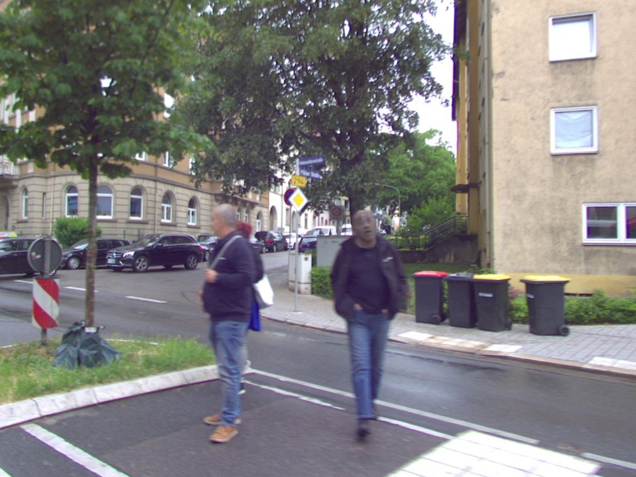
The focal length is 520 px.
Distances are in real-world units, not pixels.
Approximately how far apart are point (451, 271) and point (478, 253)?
6.93 ft

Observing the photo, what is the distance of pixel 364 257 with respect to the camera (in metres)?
4.36

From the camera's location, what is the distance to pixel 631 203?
15.6 m

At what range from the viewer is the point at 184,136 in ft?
17.2

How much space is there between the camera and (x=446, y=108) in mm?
16309

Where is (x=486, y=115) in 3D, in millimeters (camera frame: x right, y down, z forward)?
(5968, -4268, 19147)

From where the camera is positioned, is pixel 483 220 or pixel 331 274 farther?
pixel 483 220

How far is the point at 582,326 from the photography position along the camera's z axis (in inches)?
454

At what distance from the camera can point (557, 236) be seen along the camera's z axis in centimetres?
1598

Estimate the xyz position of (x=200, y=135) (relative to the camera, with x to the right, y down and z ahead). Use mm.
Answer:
(-1221, -1046, 5243)

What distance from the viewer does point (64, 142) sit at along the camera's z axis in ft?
17.6

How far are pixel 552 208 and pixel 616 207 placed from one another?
1.60 meters

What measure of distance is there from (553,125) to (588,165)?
150 centimetres

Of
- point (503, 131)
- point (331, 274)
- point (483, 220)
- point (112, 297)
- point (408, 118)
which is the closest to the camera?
point (331, 274)

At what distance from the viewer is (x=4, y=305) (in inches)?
435

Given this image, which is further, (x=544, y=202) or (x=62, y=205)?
(x=62, y=205)

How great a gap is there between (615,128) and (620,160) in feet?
2.89

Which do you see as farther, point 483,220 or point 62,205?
point 62,205

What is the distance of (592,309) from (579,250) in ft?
15.9

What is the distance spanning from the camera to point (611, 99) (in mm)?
15761

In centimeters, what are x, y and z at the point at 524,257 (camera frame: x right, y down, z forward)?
(605, 55, 1617)

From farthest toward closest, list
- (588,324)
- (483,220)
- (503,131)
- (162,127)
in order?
1. (483,220)
2. (503,131)
3. (588,324)
4. (162,127)

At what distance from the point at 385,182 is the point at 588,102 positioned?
622 centimetres
